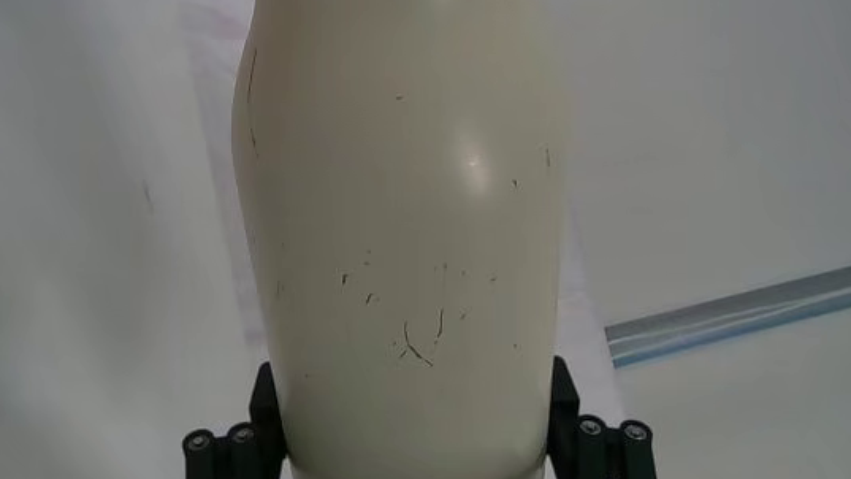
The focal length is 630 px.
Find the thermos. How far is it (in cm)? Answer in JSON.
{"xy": [408, 184], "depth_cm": 11.4}
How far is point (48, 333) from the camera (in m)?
0.207
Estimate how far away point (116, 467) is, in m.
0.231
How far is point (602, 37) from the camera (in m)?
0.743
